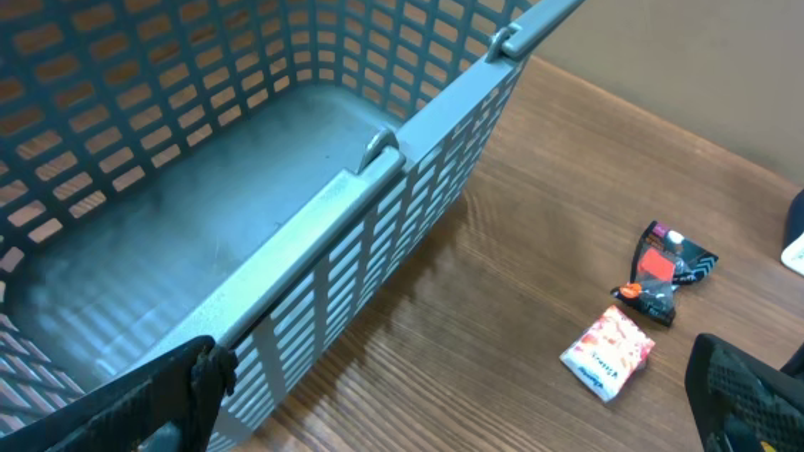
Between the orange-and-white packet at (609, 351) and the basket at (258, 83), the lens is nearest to the orange-and-white packet.
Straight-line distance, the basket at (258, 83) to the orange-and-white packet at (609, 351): 439 millimeters.
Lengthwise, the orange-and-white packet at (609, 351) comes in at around 72 millimeters.
